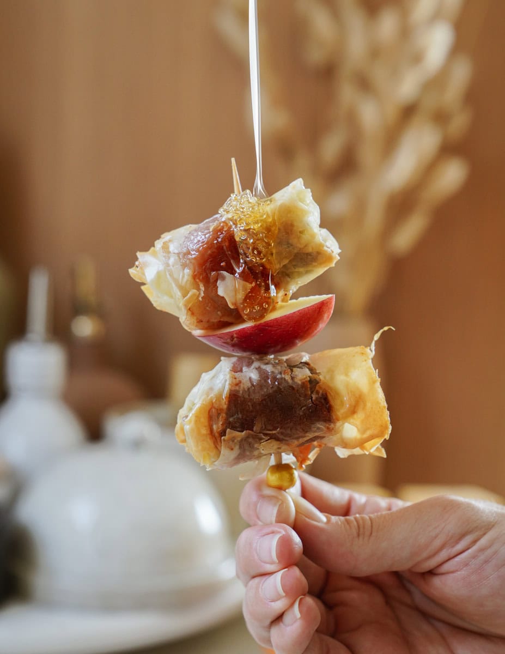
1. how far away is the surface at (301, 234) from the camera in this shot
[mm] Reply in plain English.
Maybe 389 millimeters.
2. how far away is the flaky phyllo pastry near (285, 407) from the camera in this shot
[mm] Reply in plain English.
Maybe 387 millimeters.
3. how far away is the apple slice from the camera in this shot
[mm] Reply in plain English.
Maybe 389 millimeters.
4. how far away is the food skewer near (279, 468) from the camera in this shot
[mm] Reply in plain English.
Maybe 415 millimeters.
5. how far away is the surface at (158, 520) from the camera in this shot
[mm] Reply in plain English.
Maybe 573 millimeters.
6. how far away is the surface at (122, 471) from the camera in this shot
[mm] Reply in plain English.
Maybe 593 millimeters.
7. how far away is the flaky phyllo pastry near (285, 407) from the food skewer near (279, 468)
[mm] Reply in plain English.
Best guess: 38 millimeters.
